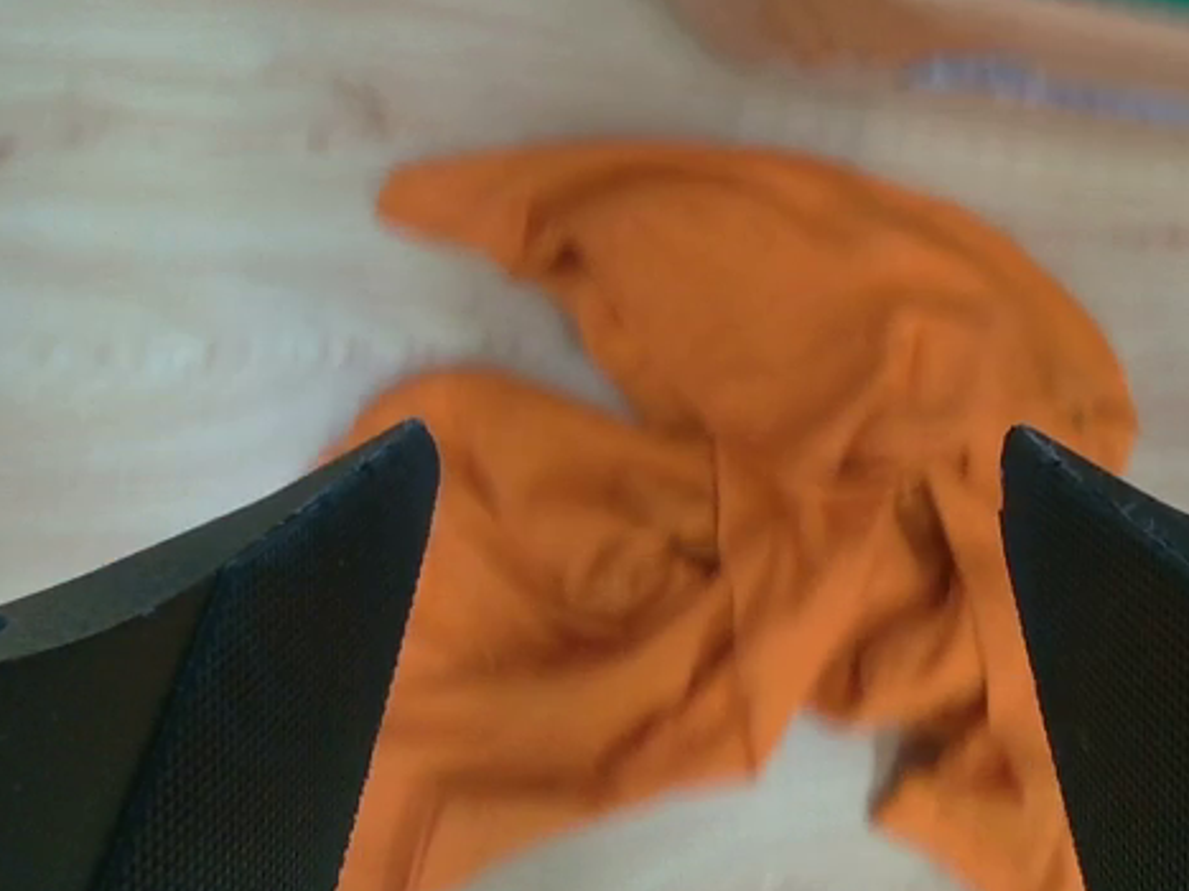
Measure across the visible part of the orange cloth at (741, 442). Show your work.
Real span ≈ 21.9 cm
Edges: (736, 776), (747, 152)
Span in the image = √((747 − 736)² + (776 − 152)²) = 624 px
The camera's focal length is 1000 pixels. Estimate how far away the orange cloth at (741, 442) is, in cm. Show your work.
Distance = focal length × real span ÷ span in the image = 1000 × 21.9 ÷ 624 = 35.1 cm
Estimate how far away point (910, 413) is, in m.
0.351
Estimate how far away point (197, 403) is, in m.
0.328
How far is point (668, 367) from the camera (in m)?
0.358
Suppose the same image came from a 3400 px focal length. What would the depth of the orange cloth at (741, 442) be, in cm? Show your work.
Distance = focal length × real span ÷ span in the image = 3400 × 21.9 ÷ 624 = 119.3 cm
